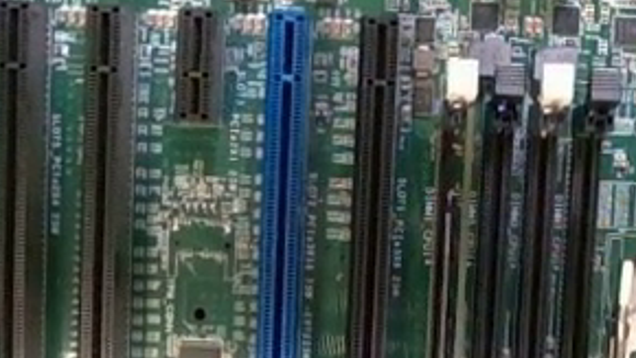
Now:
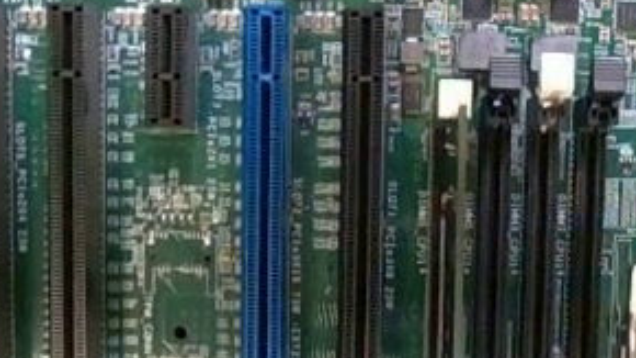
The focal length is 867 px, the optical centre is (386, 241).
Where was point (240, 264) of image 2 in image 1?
[257, 251]
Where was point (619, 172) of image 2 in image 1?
[613, 175]
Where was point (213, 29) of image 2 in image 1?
[239, 32]
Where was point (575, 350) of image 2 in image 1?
[568, 340]
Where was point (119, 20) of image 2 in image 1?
[152, 21]
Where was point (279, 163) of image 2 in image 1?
[297, 158]
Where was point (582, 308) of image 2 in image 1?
[574, 301]
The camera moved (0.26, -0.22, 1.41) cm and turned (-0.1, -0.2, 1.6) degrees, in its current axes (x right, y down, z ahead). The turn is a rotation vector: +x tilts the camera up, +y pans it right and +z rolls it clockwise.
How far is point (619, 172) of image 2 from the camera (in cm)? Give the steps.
In image 1: (613, 175)
Lens distortion: small
Without the rotation = (613, 175) rotated by (0.1, 0.2, -1.6) degrees = (614, 167)
Disparity in x = 614 - 619 = -5 px, too small to triangulate
Depth by eye ≈ 18.8 cm
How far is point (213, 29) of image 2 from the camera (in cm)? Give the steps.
In image 1: (239, 32)
Lens distortion: small
Without the rotation = (239, 32) rotated by (0.1, 0.2, -1.6) degrees = (236, 35)
Disparity in x = 236 - 213 = 23 px
Pixels from centre = 236 - 386 = -150 px
Depth = (focal length × move right - pixels from centre × move ahead) / disparity = (867 × 0.26 - (-150) × 1.41) / 23 = (225.42 - (-211.5)) / 23 = 436.92 / 23 = 19.0 cm
